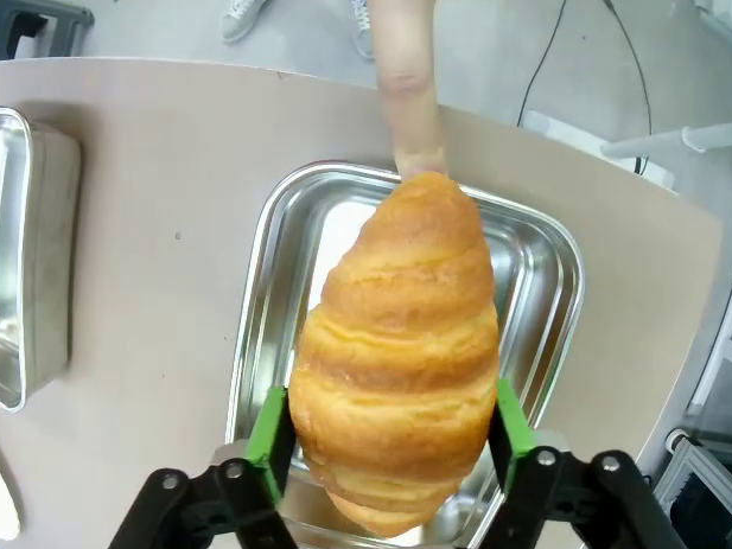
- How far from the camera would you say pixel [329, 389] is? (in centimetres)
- About 10.7 centimetres
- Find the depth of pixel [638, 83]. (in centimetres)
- About 90.8 centimetres
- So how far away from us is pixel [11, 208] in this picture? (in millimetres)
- About 228 millimetres
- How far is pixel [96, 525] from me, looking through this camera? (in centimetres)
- About 27.2 centimetres
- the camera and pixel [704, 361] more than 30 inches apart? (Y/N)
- Y
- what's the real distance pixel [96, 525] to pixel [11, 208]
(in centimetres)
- About 26.9 centimetres
